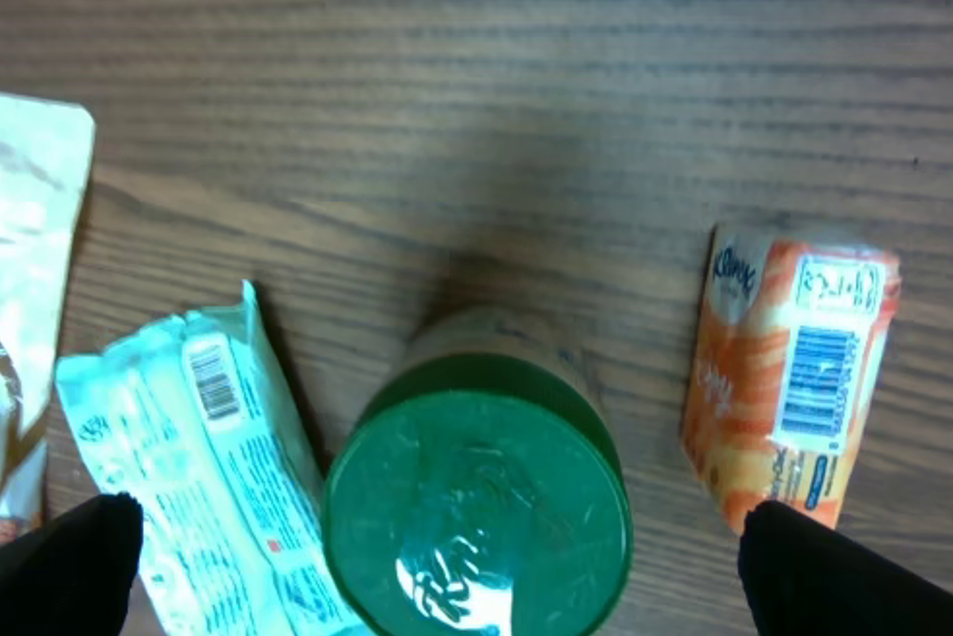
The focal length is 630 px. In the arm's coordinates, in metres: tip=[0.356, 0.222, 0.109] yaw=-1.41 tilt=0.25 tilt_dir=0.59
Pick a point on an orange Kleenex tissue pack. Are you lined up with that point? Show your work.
Orange Kleenex tissue pack: pixel (804, 286)
Where the gripper would land: (459, 454)
Gap right in the image ≈ 0.076 m
Gap up in the image ≈ 0.028 m
Image right, in the arm's axes = (cos(yaw), sin(yaw)) = (cos(-1.41), sin(-1.41)) = (0.160, -0.987)
Image up, in the arm's axes = (-sin(yaw), cos(yaw)) = (0.987, 0.160)
Move = gap right × image right + gap up × image up = 0.076 × (0.160, -0.987) + 0.028 × (0.987, 0.160) = (0.040, -0.071) m
New position = tip + move = (0.356, 0.222) + (0.040, -0.071) = (0.396, 0.151) m
Length of the move = √(0.040² + (-0.071)²) = 0.081 m
Lined up (within 0.02 m)? 0.081 ≥ 0.02, so no
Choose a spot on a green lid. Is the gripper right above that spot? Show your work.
Green lid: pixel (477, 512)
Where the gripper would land: (459, 454)
Gap right in the image ≈ 0.004 m
Gap up in the image ≈ -0.013 m
Image right, in the arm's axes = (cos(yaw), sin(yaw)) = (cos(-1.41), sin(-1.41)) = (0.160, -0.987)
Image up, in the arm's axes = (-sin(yaw), cos(yaw)) = (0.987, 0.160)
Move = gap right × image right + gap up × image up = 0.004 × (0.160, -0.987) + (-0.013) × (0.987, 0.160) = (-0.012, -0.006) m
New position = tip + move = (0.356, 0.222) + (-0.012, -0.006) = (0.344, 0.216) m
Length of the move = √((-0.012)² + (-0.006)²) = 0.013 m
Lined up (within 0.02 m)? 0.013 < 0.02, so yes
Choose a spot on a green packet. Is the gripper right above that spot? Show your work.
Green packet: pixel (175, 402)
Where the gripper would land: (459, 454)
Gap right in the image ≈ -0.101 m
Gap up in the image ≈ -0.021 m (measured parallel to the ground, though from here the point appears above the landing spot)
Image right, in the arm's axes = (cos(yaw), sin(yaw)) = (cos(-1.41), sin(-1.41)) = (0.160, -0.987)
Image up, in the arm's axes = (-sin(yaw), cos(yaw)) = (0.987, 0.160)
Move = gap right × image right + gap up × image up = -0.101 × (0.160, -0.987) + (-0.021) × (0.987, 0.160) = (-0.037, 0.096) m
New position = tip + move = (0.356, 0.222) + (-0.037, 0.096) = (0.319, 0.318) m
Length of the move = √((-0.037)² + 0.096²) = 0.103 m
Lined up (within 0.02 m)? 0.103 ≥ 0.02, so no
